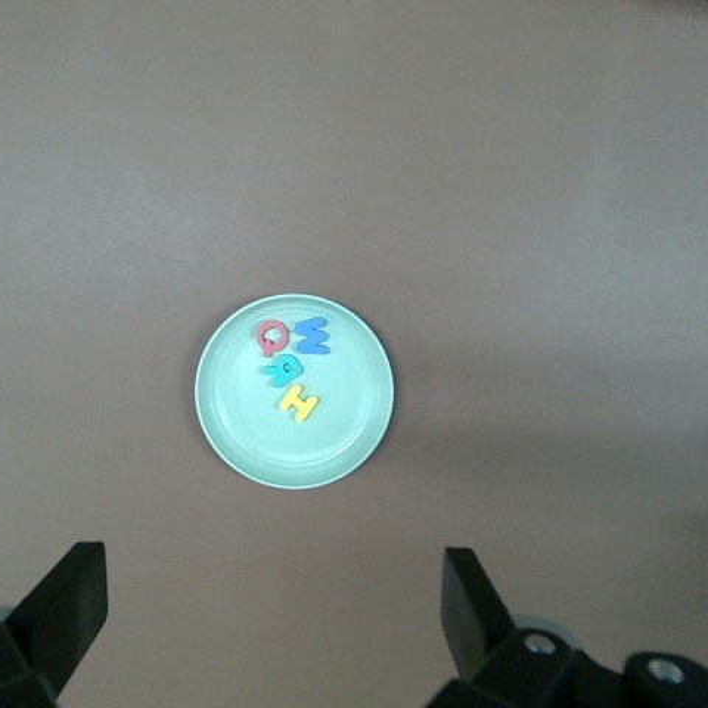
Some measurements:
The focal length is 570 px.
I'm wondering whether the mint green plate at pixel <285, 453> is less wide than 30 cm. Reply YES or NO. YES
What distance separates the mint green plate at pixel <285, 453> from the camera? Approximately 60.5 cm
